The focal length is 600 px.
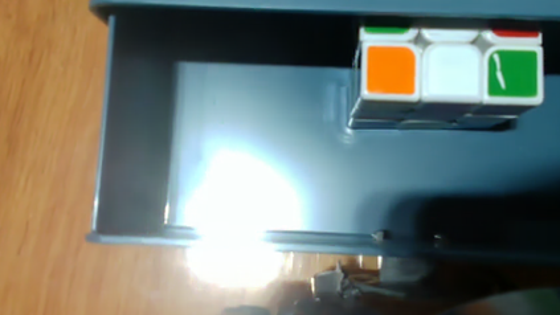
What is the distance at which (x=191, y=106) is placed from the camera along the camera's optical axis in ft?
0.818

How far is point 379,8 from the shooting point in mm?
175

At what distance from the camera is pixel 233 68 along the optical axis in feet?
0.819

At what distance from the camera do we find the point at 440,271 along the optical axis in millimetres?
223

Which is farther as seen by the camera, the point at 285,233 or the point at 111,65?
the point at 285,233

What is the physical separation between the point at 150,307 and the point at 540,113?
0.578 feet

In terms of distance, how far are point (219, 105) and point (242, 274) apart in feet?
0.229

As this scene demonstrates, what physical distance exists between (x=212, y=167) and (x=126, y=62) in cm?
6.4

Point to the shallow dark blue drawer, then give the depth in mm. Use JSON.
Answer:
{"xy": [140, 146], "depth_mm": 215}

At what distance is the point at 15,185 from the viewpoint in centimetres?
25.2

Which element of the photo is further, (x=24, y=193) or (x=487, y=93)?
(x=24, y=193)

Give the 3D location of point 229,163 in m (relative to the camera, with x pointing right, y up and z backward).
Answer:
(-0.021, -0.002, -0.247)

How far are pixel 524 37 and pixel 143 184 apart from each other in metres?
0.139

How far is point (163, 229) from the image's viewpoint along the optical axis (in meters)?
0.239

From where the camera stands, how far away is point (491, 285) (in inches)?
8.81

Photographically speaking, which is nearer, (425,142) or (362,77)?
(362,77)

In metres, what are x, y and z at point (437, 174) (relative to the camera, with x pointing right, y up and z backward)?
(0.064, -0.007, -0.241)

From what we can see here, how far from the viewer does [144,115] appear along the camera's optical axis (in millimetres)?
218

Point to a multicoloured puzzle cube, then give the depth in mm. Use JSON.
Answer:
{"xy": [448, 72], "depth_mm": 186}
